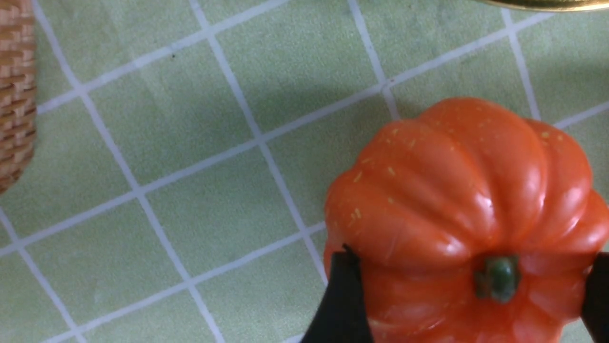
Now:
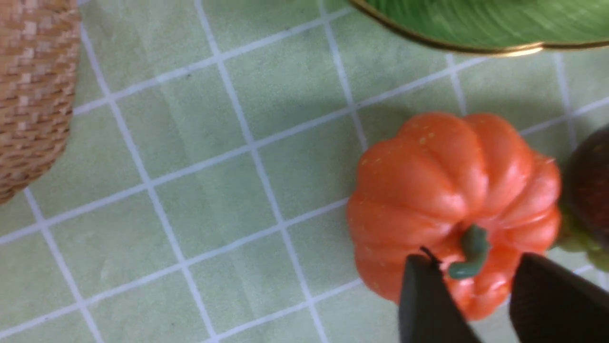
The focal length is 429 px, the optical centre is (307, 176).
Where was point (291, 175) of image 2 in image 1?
[309, 172]
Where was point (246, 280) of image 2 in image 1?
[262, 297]
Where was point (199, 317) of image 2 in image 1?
[210, 340]
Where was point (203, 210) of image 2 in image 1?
[206, 219]
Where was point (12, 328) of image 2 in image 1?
out of view
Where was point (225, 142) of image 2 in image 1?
[226, 136]
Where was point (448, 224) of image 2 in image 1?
moved
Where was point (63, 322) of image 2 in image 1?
out of view
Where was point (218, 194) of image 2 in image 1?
[222, 199]
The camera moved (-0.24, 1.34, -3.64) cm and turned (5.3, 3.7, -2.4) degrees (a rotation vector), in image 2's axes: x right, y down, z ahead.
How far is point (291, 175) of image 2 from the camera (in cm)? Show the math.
Match in image 1: (309, 172)
Lens distortion: small
Corrected for the turn = (309, 172) rotated by (-5.3, -3.7, 2.4) degrees = (281, 211)
Shift in y = 211 - 175 = 36 px
Pixels from centre = 211 - 176 = 35 px
Depth = (focal length * move down - pixels from centre * move ahead) / shift = (429 * 1.34 - 35 * (-3.64)) / 36 = (574.86 - (-127.4)) / 36 = 702.26 / 36 = 19.5 cm
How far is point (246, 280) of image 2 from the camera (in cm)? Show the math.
Match in image 1: (262, 297)
Lens distortion: small
Corrected for the turn = (262, 297) rotated by (-5.3, -3.7, 2.4) degrees = (226, 340)
Shift in y = 340 - 280 = 60 px
Pixels from centre = 340 - 176 = 164 px
Depth = (focal length * move down - pixels from centre * move ahead) / shift = (429 * 1.34 - 164 * (-3.64)) / 60 = (574.86 - (-596.96)) / 60 = 1171.82 / 60 = 19.5 cm
